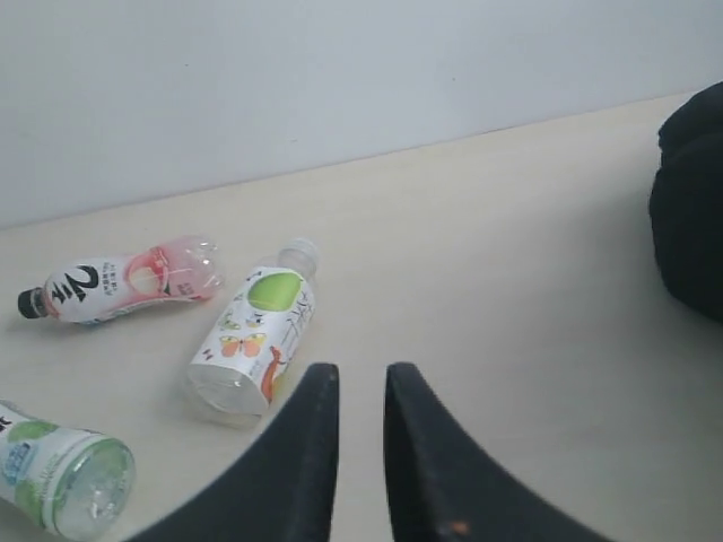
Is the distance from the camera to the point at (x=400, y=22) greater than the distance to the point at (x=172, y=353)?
yes
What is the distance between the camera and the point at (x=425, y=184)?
0.657 m
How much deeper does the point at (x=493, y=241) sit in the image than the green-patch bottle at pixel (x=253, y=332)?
0.116 m
